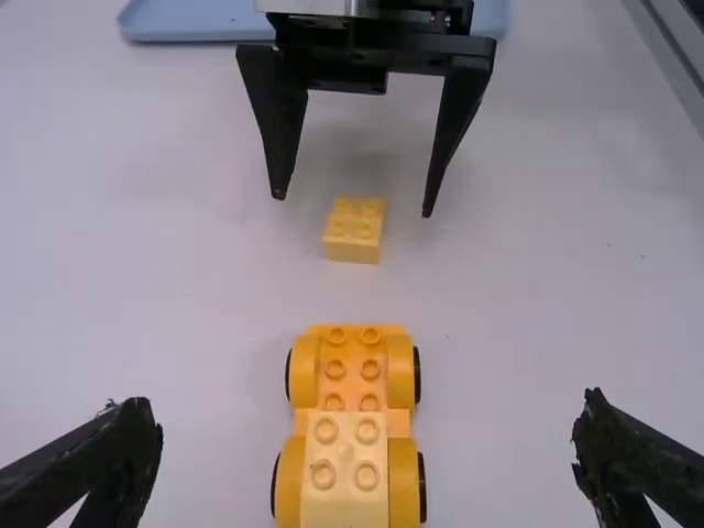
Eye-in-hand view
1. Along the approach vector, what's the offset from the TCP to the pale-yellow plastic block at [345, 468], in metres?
0.041
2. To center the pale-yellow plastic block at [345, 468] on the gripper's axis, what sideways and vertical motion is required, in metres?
left: 0.006 / down: 0.065
